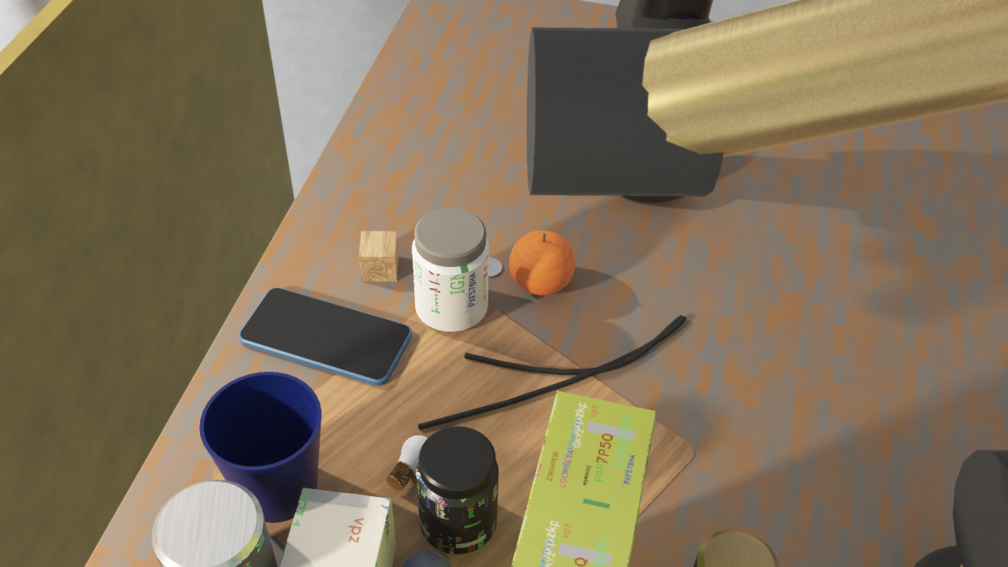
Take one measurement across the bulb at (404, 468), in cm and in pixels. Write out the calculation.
Real size ≈ 4.8 cm
Endpoints: (394, 488), (421, 435)
Apparent size = √((421 - 394)² + (488 - 435)²) = 59 px
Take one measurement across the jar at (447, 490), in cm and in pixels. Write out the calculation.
Real size ≈ 5.9 cm
Endpoints: (417, 490), (498, 490)
Apparent size = 498 - 417 = 81 px
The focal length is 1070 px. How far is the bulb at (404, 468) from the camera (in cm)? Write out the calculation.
Depth = focal length · real size / apparent size = 1070 · 4.8 / 59 = 87.1 cm
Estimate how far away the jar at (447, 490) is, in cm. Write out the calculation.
Depth = focal length · real size / apparent size = 1070 · 5.9 / 81 = 77.9 cm
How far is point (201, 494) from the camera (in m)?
0.735
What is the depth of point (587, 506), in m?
0.611
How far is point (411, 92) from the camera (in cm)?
122.8
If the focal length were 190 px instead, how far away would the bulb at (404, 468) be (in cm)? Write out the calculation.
Depth = focal length · real size / apparent size = 190 · 4.8 / 59 = 15.5 cm
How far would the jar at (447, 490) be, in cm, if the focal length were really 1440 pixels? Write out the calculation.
Depth = focal length · real size / apparent size = 1440 · 5.9 / 81 = 104.9 cm
